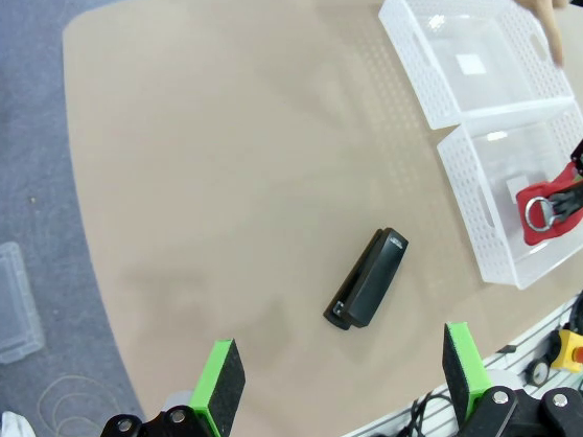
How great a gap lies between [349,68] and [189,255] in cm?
30.7

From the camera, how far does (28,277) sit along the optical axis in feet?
3.546

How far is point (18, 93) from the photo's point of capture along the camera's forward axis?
1194 mm

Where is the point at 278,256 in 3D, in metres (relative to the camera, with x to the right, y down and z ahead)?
(-0.014, 0.041, 0.403)

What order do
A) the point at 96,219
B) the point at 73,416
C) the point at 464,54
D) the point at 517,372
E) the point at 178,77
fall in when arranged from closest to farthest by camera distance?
the point at 96,219
the point at 178,77
the point at 464,54
the point at 517,372
the point at 73,416

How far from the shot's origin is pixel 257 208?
0.407 meters

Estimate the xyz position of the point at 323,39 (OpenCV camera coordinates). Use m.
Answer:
(0.041, -0.239, 0.466)

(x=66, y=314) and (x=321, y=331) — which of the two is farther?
(x=66, y=314)

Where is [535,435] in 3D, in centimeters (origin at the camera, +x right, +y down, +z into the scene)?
(6.3, 5.6, 7.2)

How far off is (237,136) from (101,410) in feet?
3.723

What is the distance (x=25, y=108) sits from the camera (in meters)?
1.190

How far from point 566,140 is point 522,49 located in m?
0.178

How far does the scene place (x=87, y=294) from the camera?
3.674 feet

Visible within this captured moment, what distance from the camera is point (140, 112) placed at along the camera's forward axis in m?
0.397

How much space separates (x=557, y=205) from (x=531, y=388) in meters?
0.442

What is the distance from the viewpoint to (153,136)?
395 millimetres

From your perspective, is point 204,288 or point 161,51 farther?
point 161,51

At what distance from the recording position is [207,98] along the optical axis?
41.7cm

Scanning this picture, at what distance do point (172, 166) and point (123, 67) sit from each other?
0.478ft

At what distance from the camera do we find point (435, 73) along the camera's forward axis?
41.8 cm

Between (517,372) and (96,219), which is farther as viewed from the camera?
(517,372)

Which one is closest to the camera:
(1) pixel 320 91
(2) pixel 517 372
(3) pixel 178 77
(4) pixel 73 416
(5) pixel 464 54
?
(3) pixel 178 77

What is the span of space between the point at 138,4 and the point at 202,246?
0.332 metres
